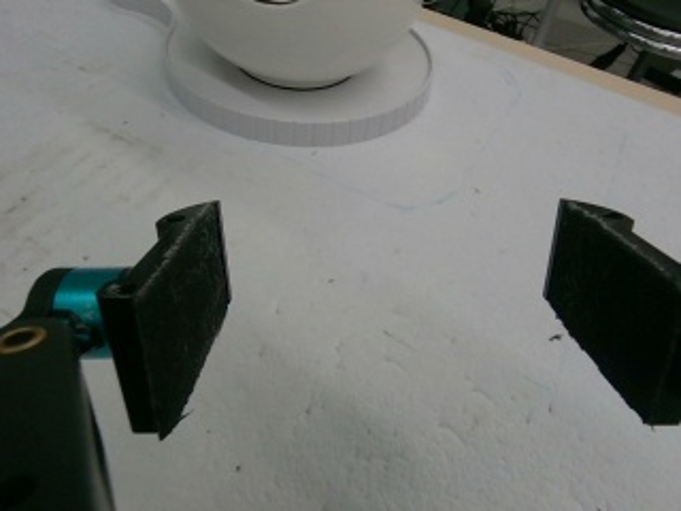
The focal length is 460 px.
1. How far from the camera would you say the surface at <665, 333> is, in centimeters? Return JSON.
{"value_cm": 7.6}
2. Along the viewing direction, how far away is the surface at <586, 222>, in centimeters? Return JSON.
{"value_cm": 9.7}
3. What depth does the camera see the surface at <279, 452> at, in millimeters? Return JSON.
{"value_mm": 148}
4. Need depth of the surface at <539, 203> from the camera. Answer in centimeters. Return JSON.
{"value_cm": 23.6}
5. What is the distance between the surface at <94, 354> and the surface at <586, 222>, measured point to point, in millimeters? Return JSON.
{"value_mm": 99}
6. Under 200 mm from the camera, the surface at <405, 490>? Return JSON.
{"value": true}
